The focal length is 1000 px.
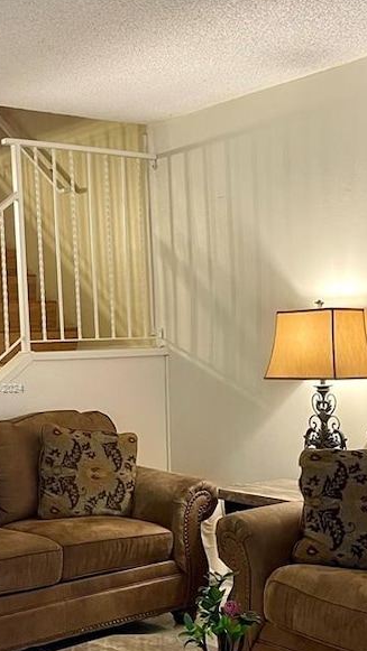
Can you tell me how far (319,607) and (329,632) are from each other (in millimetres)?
92

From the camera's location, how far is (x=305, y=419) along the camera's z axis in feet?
15.8

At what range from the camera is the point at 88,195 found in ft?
20.0

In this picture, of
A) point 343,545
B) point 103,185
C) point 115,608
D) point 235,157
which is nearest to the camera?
point 343,545

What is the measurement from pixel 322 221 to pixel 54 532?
1907 mm

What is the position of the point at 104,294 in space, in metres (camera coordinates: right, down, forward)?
(-0.53, -0.21, 6.82)

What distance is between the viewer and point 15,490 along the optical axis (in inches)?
180

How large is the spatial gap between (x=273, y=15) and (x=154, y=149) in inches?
83.6

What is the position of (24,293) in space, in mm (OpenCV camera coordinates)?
(-840, -168, 5353)

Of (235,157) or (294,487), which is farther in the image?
(235,157)

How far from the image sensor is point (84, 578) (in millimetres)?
4159

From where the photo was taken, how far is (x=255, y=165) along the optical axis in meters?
5.16

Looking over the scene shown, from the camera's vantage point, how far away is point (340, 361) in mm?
4263

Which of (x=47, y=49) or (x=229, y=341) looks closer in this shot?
(x=47, y=49)

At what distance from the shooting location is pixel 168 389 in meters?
5.78

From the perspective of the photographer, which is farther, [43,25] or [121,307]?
[121,307]

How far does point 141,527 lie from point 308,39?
2.21 metres

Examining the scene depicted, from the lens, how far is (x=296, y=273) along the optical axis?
4.91 m

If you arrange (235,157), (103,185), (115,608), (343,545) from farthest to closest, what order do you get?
(103,185) > (235,157) > (115,608) > (343,545)

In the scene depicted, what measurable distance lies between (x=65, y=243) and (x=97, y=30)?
318 centimetres

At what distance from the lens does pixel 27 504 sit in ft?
15.1

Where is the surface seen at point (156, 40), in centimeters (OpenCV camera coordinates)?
(-11, -117, 421)

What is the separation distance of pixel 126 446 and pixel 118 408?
794 millimetres
